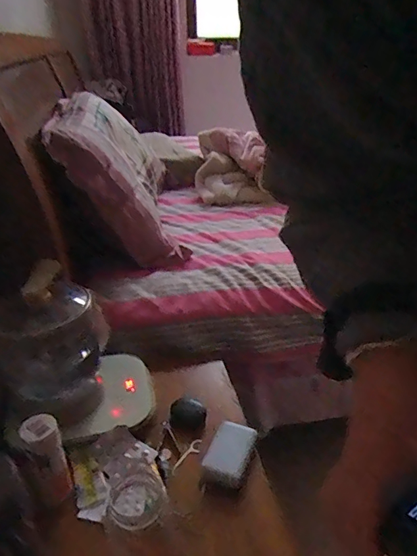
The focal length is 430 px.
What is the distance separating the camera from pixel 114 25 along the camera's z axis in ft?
8.166

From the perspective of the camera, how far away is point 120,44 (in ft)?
8.444

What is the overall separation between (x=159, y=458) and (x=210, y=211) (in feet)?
2.732

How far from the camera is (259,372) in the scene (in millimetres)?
940

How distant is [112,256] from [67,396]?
0.386 metres

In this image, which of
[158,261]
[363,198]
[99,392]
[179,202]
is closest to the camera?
[363,198]

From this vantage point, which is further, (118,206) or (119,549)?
(118,206)

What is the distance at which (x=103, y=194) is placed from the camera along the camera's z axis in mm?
896

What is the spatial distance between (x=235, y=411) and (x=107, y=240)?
45.9 centimetres

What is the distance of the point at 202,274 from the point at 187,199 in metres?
0.479

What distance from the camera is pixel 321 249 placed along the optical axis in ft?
1.226

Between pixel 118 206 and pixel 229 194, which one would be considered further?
pixel 229 194

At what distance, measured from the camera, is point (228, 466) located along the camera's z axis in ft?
2.078

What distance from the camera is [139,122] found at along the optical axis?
8.746ft

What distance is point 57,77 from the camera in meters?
1.553

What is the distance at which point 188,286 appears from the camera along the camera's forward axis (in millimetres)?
961

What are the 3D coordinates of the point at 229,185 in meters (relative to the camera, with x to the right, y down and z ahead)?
(0.069, -0.310, 1.444)

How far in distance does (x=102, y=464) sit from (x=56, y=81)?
138.0 centimetres

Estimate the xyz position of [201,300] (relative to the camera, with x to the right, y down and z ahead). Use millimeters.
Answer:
(-15, 49, 924)

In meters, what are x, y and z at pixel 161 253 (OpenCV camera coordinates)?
(-0.118, -0.062, 1.082)

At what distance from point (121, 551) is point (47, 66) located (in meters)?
1.487

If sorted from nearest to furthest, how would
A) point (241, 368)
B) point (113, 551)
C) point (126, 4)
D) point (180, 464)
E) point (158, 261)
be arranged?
point (113, 551) < point (180, 464) < point (241, 368) < point (158, 261) < point (126, 4)

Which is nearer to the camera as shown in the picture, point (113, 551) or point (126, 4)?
point (113, 551)
